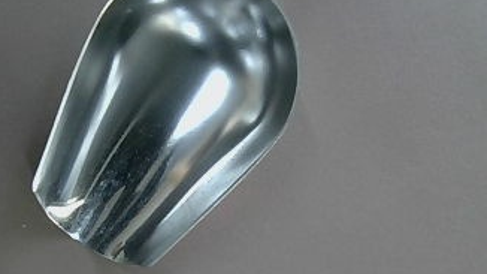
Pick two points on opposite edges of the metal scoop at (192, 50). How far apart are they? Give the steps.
Actual span ≈ 9.3 cm
Opposite edges: (100, 13), (295, 91)
Span in pixels = √((295 − 100)² + (91 − 13)²) = 210 px
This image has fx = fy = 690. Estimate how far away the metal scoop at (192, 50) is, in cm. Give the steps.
Depth = focal length × actual span ÷ span in pixels = 690 × 9.3 ÷ 210 = 30.6 cm
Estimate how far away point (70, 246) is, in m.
0.350
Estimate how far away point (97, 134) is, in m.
0.322
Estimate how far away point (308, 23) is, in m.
0.348
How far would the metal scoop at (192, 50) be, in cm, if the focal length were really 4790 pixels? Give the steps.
Depth = focal length × actual span ÷ span in pixels = 4790 × 9.3 ÷ 210 = 212.1 cm
